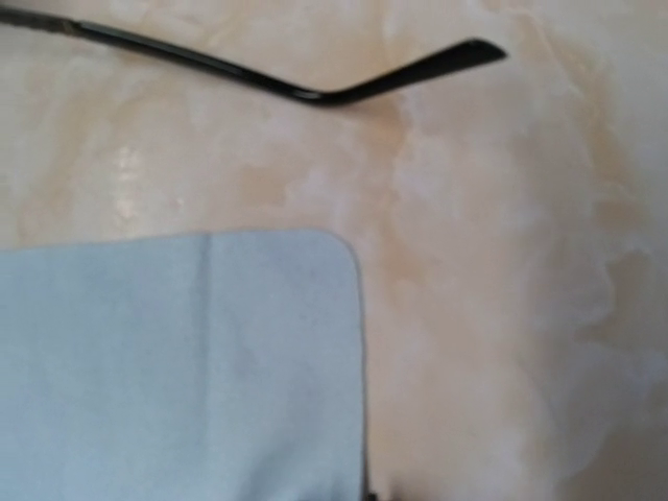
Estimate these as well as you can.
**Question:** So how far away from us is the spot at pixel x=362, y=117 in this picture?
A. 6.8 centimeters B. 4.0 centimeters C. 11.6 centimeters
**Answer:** C.

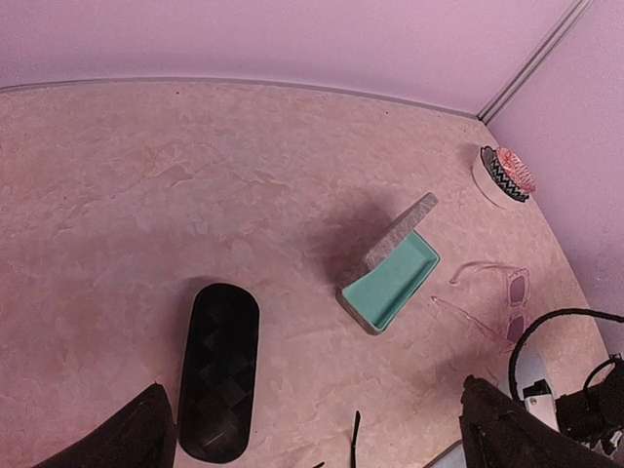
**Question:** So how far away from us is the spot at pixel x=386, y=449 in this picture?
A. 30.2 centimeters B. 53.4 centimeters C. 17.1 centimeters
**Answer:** A.

